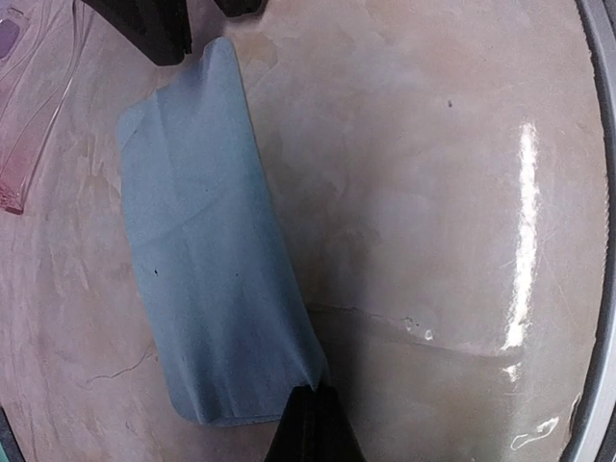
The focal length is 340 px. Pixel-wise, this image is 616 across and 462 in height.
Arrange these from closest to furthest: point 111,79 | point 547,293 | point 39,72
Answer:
point 547,293 < point 111,79 < point 39,72

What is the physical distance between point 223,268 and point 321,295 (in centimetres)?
3.4

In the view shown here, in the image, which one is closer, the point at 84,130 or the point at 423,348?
the point at 423,348

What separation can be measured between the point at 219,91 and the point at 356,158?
0.06 metres

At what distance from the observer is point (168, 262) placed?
0.12 metres

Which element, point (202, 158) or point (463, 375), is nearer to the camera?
point (463, 375)

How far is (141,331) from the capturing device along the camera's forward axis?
0.12m

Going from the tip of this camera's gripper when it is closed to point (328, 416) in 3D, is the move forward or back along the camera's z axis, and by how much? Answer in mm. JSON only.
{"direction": "back", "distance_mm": 20}

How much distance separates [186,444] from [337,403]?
0.08 m

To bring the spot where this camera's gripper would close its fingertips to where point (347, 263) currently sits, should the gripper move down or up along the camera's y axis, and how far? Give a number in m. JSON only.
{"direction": "up", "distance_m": 0.042}

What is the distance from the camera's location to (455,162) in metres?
0.09

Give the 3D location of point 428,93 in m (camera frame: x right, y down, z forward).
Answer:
(0.037, -0.042, 0.094)

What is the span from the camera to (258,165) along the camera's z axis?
0.11 meters

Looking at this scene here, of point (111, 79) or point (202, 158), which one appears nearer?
point (202, 158)

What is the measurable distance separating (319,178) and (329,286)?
0.107ft

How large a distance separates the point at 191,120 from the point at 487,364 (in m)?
0.13

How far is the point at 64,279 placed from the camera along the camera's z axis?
148mm

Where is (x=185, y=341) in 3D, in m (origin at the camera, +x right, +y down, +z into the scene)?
(-0.045, 0.040, 0.113)

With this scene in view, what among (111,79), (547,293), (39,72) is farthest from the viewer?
(39,72)

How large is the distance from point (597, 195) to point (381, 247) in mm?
69

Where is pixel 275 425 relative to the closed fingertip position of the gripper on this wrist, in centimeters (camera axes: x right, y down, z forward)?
(-1.2, 1.5, 0.7)

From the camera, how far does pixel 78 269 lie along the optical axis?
14.3cm

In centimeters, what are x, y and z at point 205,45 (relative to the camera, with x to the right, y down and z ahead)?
(-4.4, -7.9, 12.6)

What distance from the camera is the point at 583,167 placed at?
7.6 centimetres

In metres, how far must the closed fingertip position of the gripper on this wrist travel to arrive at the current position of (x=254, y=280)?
0.04

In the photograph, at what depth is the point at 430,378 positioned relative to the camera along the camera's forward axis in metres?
0.09

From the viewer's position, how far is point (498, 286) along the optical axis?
0.08 meters
